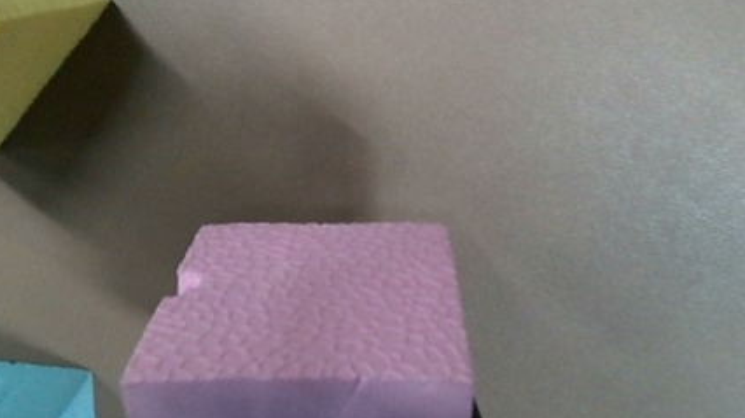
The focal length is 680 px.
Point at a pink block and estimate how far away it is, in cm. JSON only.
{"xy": [301, 382], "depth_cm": 11.4}
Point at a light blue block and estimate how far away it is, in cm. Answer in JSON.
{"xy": [0, 413], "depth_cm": 19.9}
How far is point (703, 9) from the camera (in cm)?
18.0
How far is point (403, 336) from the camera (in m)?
0.12
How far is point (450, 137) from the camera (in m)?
0.19
